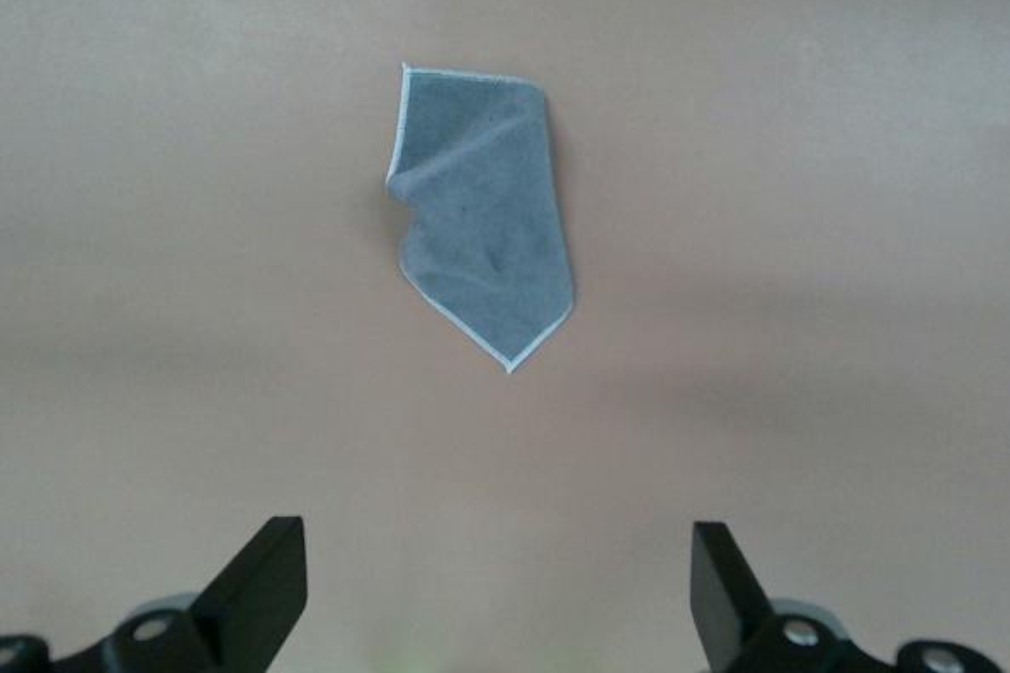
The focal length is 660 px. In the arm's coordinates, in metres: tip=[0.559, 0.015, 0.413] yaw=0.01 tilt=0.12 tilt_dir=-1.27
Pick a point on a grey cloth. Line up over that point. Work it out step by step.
Grey cloth: pixel (482, 248)
Where the gripper would land: (514, 258)
Offset right in the image ≈ -0.027 m
Offset up in the image ≈ 0.009 m
Image right, in the arm's axes = (cos(yaw), sin(yaw)) = (cos(0.01), sin(0.01)) = (1.000, 0.010)
Image up, in the arm's axes = (-sin(yaw), cos(yaw)) = (-0.010, 1.000)
Move = offset right * image right + offset up * image up = -0.027 * (1.000, 0.010) + 0.009 * (-0.010, 1.000) = (-0.027, 0.009) m
New position = tip + move = (0.559, 0.015) + (-0.027, 0.009) = (0.532, 0.024) m
Length of the move = sqrt((-0.027)^2 + 0.009^2) = 0.028 m
Lined up before moving (within 0.02 m)? 0.028 >= 0.02, so no
